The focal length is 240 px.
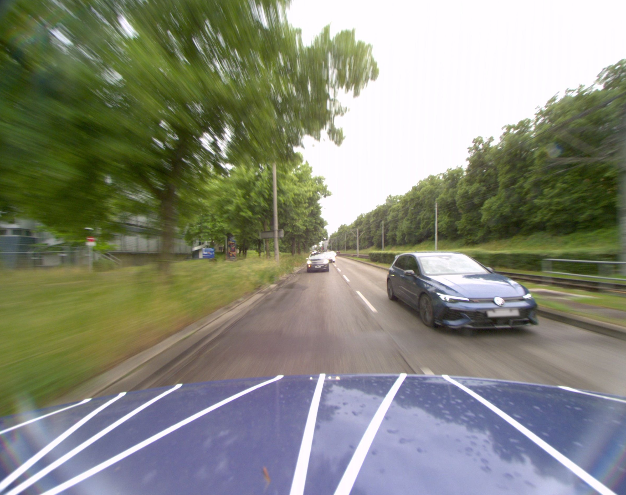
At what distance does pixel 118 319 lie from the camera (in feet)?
11.0

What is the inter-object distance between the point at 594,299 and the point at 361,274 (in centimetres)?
966

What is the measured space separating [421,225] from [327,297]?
58.3 meters

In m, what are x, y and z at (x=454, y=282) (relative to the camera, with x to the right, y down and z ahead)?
(3.13, 0.77, 5.13)

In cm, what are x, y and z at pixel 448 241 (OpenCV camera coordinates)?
(2762, -128, 4753)

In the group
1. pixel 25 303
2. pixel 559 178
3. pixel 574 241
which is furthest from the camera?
pixel 559 178

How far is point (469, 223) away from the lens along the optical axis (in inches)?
1576

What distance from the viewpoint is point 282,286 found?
11.6 meters

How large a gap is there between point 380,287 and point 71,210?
8.46 meters

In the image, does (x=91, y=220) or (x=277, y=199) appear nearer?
(x=91, y=220)

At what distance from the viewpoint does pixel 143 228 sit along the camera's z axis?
28.3 feet

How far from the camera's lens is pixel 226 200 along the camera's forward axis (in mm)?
16681

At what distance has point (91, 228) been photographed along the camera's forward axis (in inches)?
308

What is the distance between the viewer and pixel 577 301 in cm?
553

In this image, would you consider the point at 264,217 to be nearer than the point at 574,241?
Yes

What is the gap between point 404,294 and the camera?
19.0 feet

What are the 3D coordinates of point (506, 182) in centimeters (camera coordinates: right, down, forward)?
(2757, -912, 3309)

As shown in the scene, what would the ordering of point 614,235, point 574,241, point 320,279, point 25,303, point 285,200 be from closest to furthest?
point 25,303, point 320,279, point 285,200, point 614,235, point 574,241

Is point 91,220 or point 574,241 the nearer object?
point 91,220

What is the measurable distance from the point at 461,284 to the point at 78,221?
907 cm

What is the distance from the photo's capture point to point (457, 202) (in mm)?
46495

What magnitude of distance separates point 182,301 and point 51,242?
29133 mm

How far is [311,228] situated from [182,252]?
33.6 metres
